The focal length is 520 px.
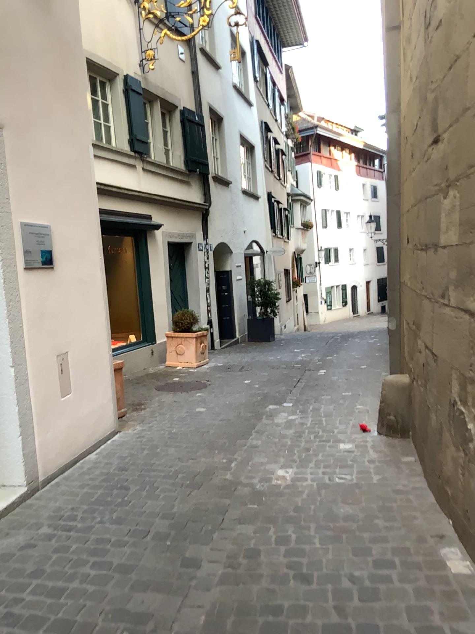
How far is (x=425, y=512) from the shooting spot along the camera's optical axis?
278 cm

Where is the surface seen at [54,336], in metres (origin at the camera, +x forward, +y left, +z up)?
(3.64, 1.26, -0.19)

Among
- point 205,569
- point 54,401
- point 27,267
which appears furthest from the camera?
point 54,401

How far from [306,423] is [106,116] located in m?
3.31

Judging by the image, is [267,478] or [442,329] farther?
[267,478]

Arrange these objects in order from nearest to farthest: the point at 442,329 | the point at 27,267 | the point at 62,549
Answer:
the point at 62,549, the point at 442,329, the point at 27,267

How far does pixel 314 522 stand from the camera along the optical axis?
2.78 m

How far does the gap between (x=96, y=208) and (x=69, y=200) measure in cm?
43

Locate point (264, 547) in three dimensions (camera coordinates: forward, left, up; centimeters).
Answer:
(257, -14, -116)

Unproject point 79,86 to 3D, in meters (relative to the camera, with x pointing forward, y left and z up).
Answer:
(4.11, 1.23, 1.75)

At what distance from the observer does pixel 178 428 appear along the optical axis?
4.63 m

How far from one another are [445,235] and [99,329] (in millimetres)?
2829

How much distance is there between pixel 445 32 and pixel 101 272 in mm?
3043

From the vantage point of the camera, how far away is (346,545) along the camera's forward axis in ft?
8.26

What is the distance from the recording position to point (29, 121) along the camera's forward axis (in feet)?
11.3

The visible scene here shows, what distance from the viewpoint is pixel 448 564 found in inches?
89.1

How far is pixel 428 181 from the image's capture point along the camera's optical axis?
2.99 m

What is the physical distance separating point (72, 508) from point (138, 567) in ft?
2.65

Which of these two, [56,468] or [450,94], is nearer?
[450,94]

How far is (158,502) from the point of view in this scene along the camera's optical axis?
3117 mm

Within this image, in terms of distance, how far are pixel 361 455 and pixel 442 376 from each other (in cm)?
119

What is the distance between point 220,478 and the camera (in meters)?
3.50

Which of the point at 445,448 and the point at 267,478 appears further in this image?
the point at 267,478
